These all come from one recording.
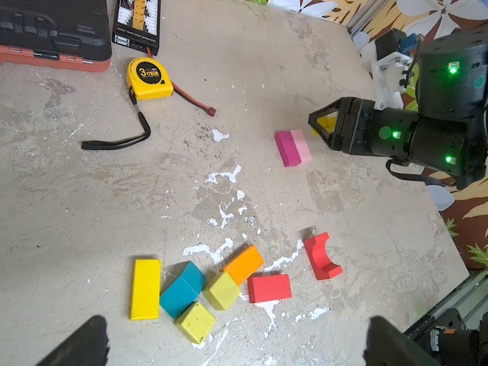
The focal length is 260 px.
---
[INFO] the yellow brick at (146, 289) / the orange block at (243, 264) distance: 12.5 cm
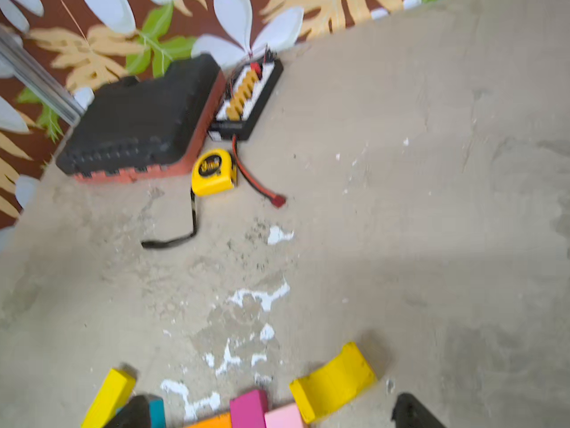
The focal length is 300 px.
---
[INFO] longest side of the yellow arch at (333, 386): 5.9 cm
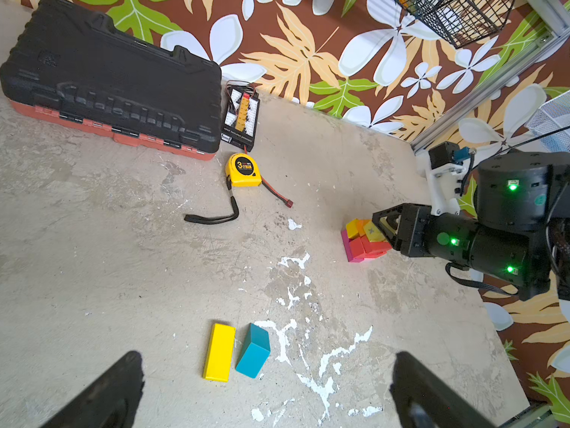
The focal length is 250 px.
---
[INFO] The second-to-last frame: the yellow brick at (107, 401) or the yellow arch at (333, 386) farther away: the yellow brick
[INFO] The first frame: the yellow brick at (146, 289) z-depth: 28.5 cm
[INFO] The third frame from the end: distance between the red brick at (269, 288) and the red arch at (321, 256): 11.5 cm
